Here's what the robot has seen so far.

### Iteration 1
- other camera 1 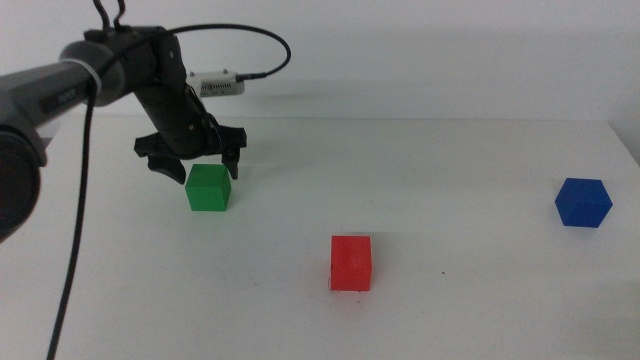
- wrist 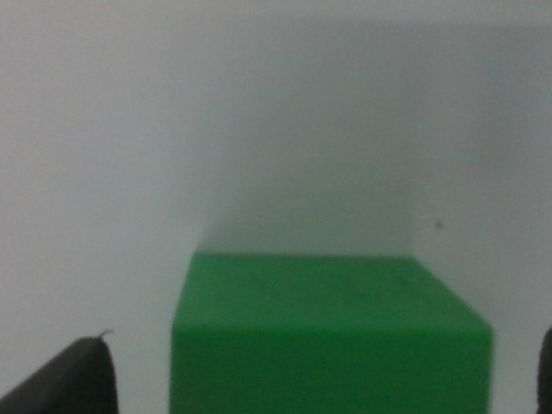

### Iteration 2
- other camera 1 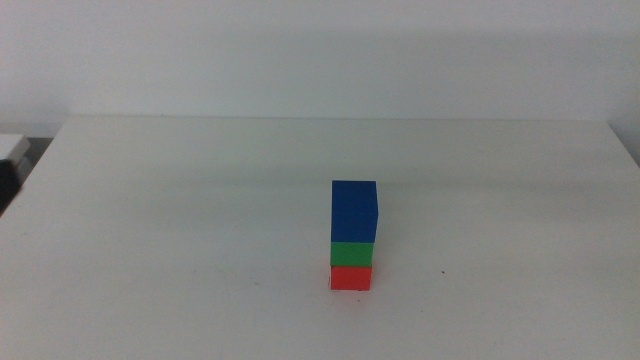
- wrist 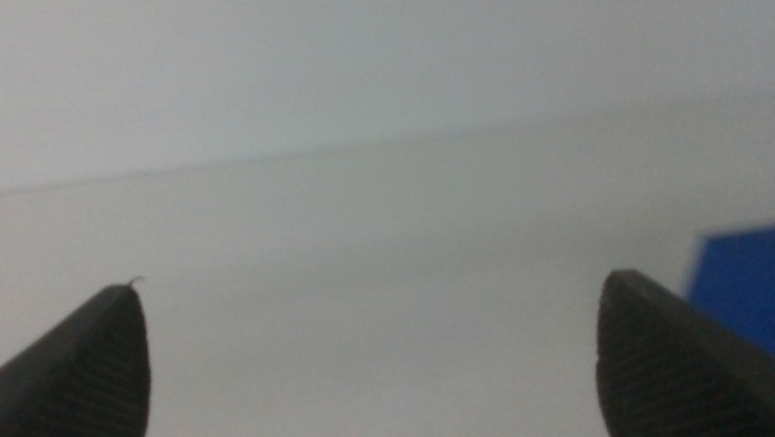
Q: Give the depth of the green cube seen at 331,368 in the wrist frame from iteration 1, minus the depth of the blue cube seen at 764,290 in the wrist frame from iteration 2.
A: -25.2 cm
